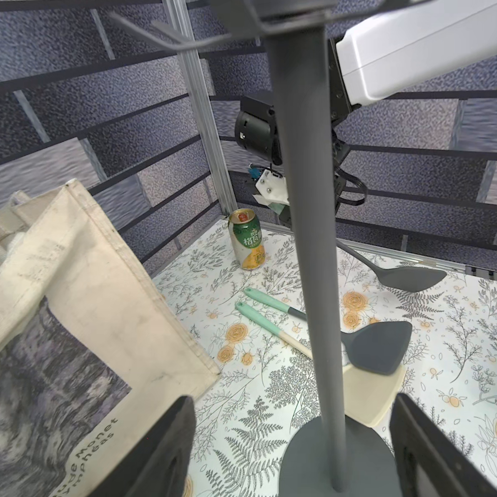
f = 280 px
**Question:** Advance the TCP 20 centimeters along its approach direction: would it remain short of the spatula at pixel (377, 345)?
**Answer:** yes

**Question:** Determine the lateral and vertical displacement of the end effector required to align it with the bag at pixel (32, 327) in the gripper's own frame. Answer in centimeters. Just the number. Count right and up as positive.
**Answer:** -20.9, -6.9

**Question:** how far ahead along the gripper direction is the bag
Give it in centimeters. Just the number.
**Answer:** 11.5

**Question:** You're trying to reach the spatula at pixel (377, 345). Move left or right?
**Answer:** right

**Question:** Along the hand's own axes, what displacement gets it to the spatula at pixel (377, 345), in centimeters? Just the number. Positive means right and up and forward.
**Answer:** 13.3, -22.1, 25.1

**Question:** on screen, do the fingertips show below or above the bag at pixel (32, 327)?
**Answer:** below

